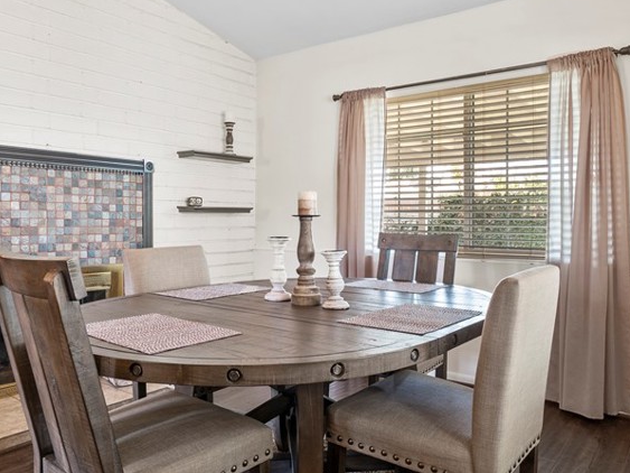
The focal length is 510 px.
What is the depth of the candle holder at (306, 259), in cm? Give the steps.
Edges: (306, 214), (306, 307)
Real span ≈ 33.1 cm
Span in pixels = 307 − 214 = 93 px
Depth = focal length × real span / span in pixels = 510 × 33.1 / 93 = 181.5 cm
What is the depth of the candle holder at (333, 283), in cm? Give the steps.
Edges: (335, 249), (335, 310)
Real span ≈ 20.8 cm
Span in pixels = 310 − 249 = 61 px
Depth = focal length × real span / span in pixels = 510 × 20.8 / 61 = 173.9 cm
